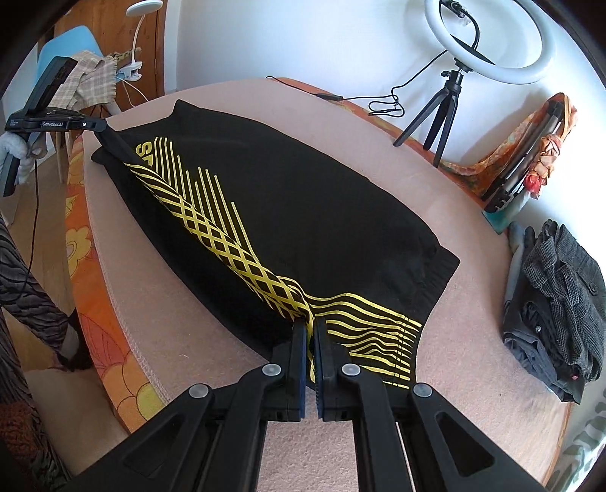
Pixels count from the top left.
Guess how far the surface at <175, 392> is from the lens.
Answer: 120 mm
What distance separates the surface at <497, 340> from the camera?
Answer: 195 mm
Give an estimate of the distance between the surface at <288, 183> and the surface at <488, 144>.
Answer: 443 mm
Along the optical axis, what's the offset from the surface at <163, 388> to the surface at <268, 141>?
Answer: 145 mm
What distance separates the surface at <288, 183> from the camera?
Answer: 231 mm
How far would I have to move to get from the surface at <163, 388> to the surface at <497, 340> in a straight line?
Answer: 333 mm
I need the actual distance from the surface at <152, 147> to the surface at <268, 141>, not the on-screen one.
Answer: 153 mm
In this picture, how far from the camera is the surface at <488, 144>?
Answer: 326 mm
